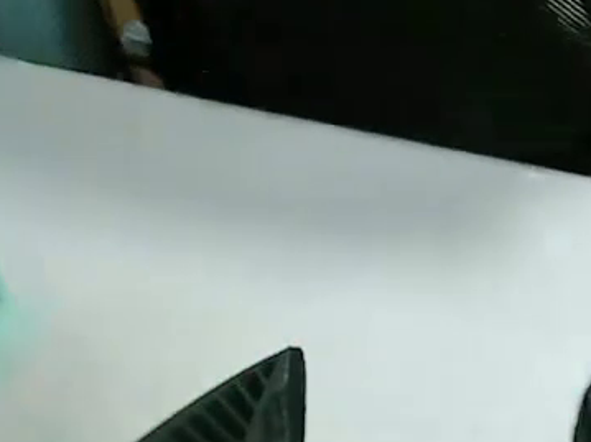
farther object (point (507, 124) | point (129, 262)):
point (507, 124)
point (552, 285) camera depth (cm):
42.7
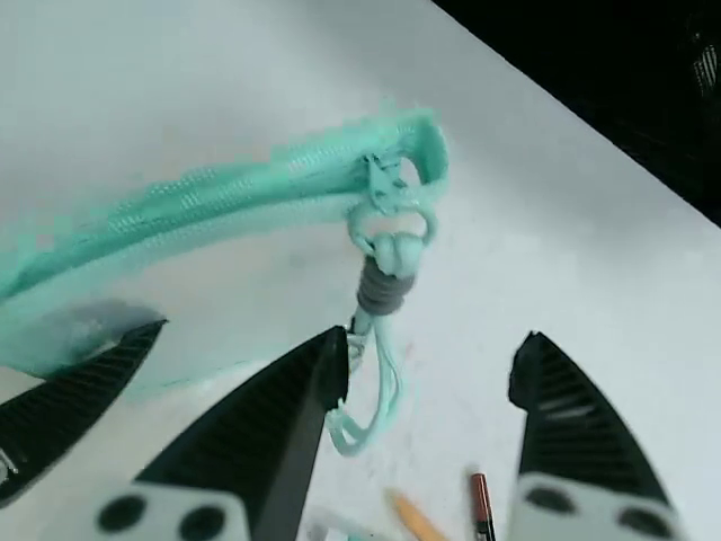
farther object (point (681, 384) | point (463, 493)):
point (681, 384)
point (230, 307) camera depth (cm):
33.4
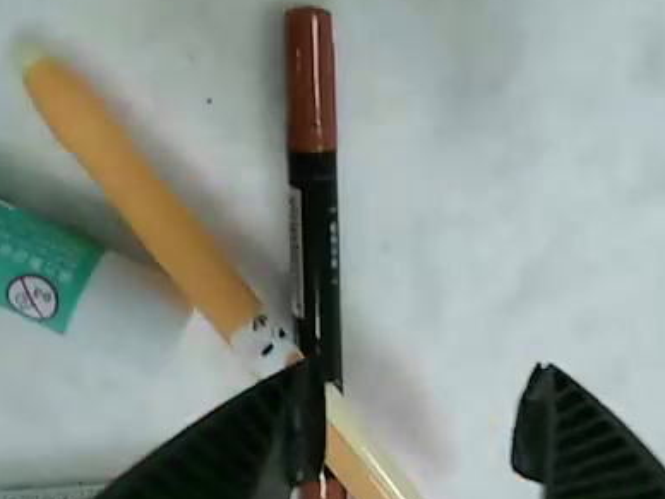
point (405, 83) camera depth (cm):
15.4
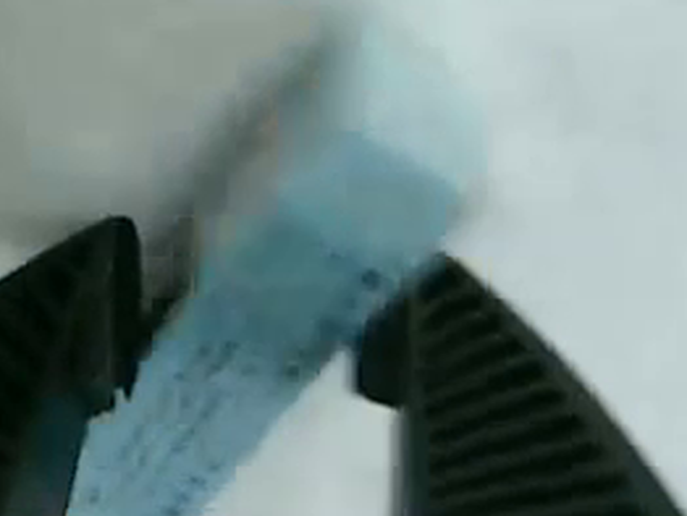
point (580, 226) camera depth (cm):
14.5
